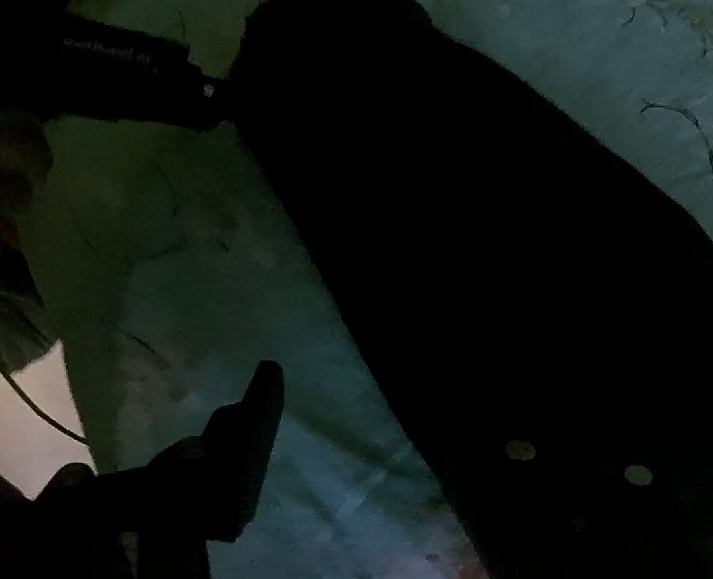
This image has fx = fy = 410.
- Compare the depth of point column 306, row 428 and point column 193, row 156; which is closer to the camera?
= point column 306, row 428
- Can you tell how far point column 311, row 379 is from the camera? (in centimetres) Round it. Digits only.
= 17
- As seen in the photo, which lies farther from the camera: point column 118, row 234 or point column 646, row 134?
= point column 118, row 234
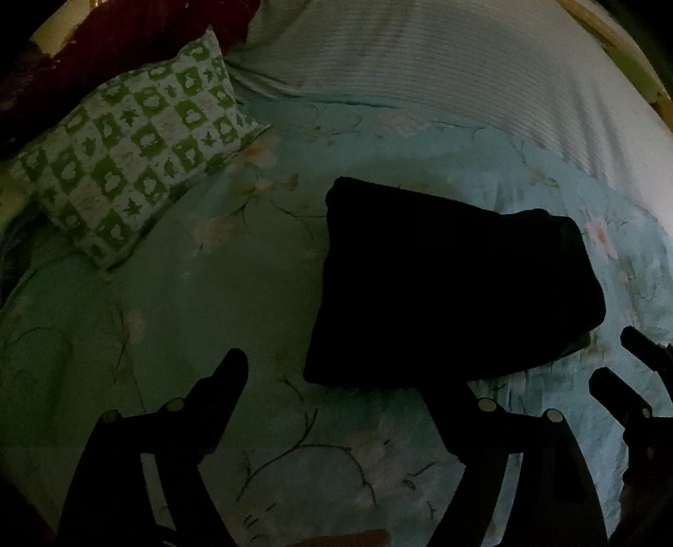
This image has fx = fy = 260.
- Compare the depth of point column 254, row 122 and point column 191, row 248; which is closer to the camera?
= point column 191, row 248
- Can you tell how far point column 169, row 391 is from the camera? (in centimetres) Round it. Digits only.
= 17
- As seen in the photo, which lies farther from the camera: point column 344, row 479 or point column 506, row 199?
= point column 506, row 199
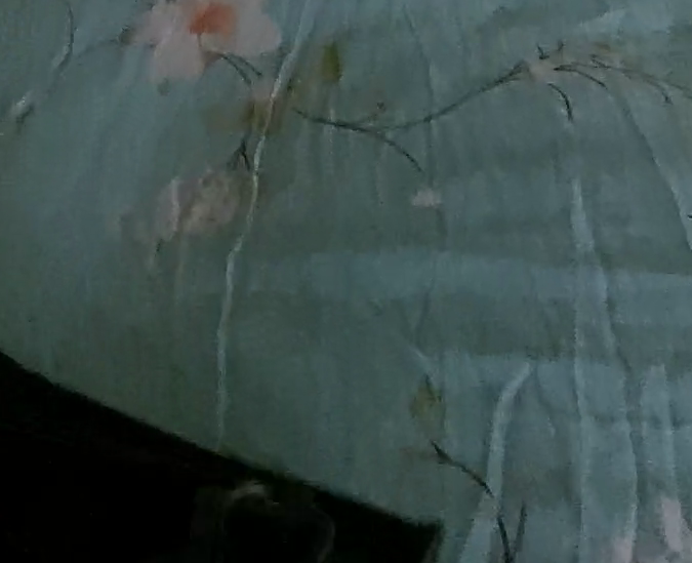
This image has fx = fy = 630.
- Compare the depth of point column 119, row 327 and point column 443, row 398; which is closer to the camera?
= point column 443, row 398
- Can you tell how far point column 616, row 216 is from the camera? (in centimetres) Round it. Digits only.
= 25
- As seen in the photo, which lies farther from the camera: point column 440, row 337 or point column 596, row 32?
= point column 596, row 32
